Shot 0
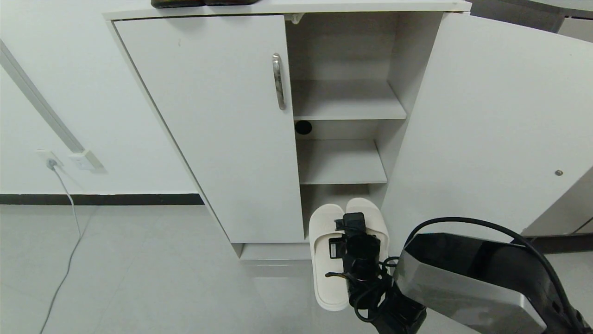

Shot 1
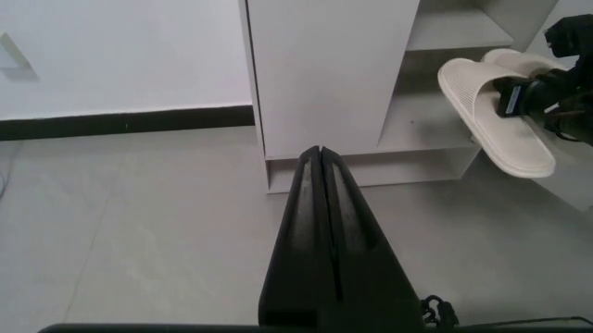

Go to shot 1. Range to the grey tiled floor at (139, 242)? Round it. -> The grey tiled floor at (139, 242) is at a depth of 73 cm.
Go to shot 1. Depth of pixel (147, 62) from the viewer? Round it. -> Pixel (147, 62) has a depth from the camera of 78 cm.
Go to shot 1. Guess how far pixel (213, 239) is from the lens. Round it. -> The z-distance from the camera to pixel (213, 239) is 74 cm.
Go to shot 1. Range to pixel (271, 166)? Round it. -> Pixel (271, 166) is at a depth of 81 cm.
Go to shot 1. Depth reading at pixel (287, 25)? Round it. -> Measured from the camera, pixel (287, 25) is 46 cm away.
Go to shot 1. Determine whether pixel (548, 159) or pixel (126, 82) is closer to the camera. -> In the comparison between pixel (548, 159) and pixel (126, 82), the closer to the camera is pixel (548, 159).
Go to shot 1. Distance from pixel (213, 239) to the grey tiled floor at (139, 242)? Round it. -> The grey tiled floor at (139, 242) and pixel (213, 239) sit about 18 cm from each other.
